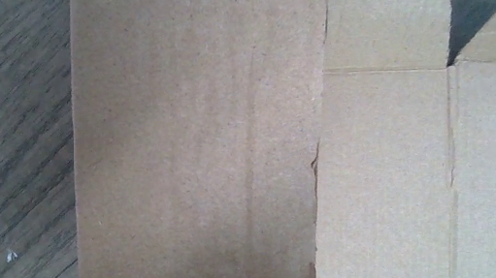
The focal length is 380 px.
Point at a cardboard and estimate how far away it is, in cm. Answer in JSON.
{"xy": [196, 51], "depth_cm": 7.3}
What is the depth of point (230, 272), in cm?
7.7
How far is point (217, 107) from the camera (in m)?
0.075
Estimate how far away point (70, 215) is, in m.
0.177
